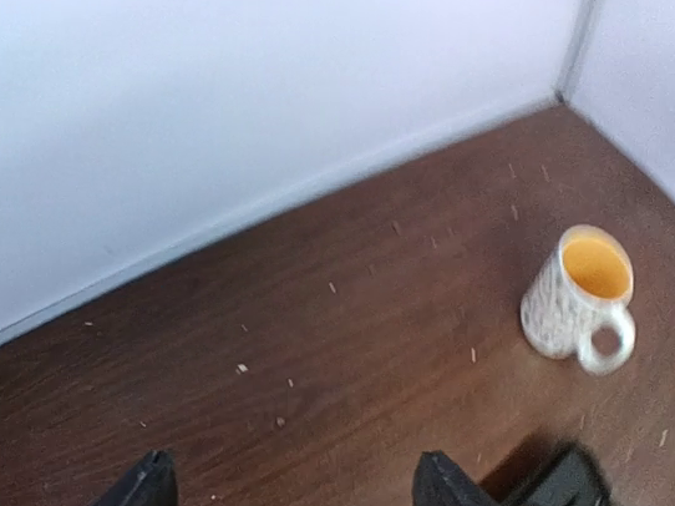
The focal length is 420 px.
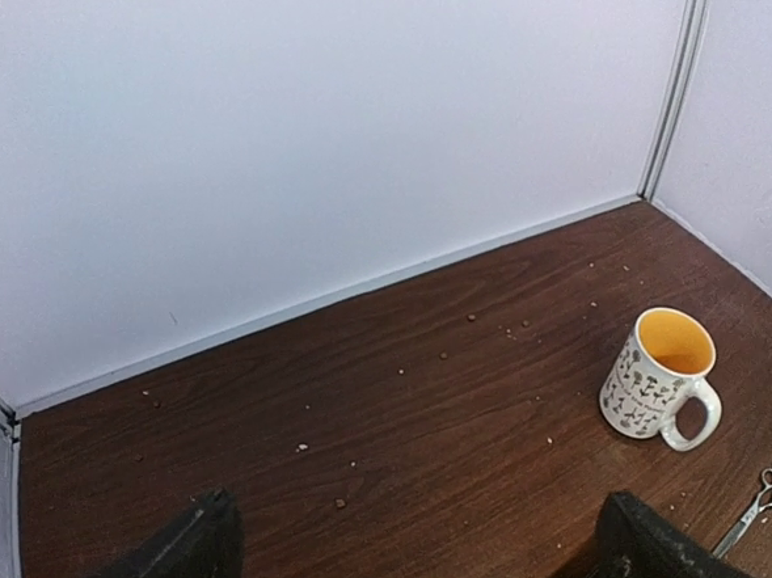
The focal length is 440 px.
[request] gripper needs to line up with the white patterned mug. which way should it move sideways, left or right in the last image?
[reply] Right.
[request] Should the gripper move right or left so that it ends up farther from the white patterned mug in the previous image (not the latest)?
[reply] Left.
